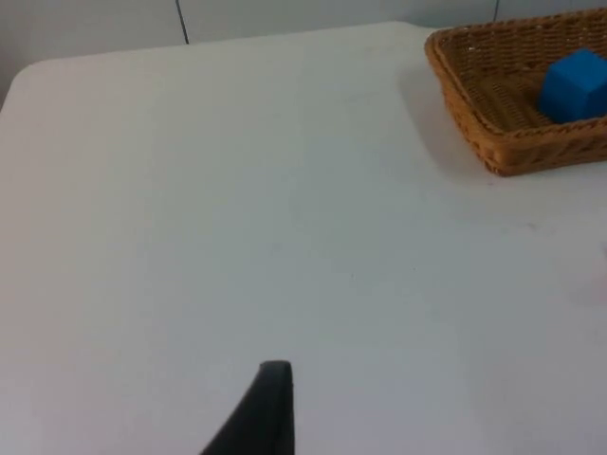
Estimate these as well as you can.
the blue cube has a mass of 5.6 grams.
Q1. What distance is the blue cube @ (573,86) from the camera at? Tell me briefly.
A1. 21.8 inches.

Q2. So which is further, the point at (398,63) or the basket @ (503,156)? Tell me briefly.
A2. The more distant is the point at (398,63).

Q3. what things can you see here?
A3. a white table, a brown basket, a blue cube and a dark gripper tip

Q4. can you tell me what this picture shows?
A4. a mostly empty white table with a brown woven basket holding a blue cube in the top right corner, and a dark gripper part poking in at the bottom.

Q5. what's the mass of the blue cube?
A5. the blue cube has a mass of 5.6 grams.

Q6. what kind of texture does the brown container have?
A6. a woven, wicker-like texture

